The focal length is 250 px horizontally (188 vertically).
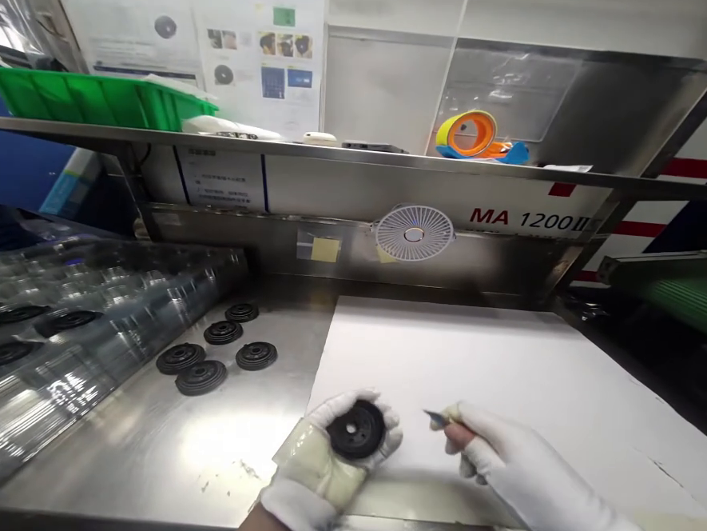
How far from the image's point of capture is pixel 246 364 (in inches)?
16.01

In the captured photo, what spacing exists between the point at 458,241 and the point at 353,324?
0.597 metres

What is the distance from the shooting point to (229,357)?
1.392 ft

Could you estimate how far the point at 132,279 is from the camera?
0.494 metres

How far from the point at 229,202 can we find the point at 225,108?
27.2cm

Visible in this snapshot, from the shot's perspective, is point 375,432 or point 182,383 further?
point 182,383

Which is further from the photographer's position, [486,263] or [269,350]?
[486,263]

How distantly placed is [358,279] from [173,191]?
62.8cm

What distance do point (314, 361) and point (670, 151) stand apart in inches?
33.48

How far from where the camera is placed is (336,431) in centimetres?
26.5

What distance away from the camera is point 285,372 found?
1.328ft

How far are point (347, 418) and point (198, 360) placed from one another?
0.269 m

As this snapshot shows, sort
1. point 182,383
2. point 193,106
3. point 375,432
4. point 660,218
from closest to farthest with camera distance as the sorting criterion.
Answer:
point 375,432, point 182,383, point 193,106, point 660,218

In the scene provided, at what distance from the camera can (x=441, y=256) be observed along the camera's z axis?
86.6 centimetres

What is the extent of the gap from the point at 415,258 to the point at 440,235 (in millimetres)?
77

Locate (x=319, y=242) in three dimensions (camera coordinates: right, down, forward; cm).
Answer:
(-8.5, -7.9, 65.5)

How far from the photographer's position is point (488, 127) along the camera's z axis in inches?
15.77

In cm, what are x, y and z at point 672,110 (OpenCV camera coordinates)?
(58.3, -37.3, 43.5)

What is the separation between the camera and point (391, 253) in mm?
501

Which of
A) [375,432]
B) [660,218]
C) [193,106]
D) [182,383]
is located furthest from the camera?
[660,218]

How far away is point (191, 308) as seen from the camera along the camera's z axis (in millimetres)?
492

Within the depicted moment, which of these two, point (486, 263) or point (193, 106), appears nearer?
point (193, 106)

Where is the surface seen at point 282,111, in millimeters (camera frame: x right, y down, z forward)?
(-134, -392, 488)
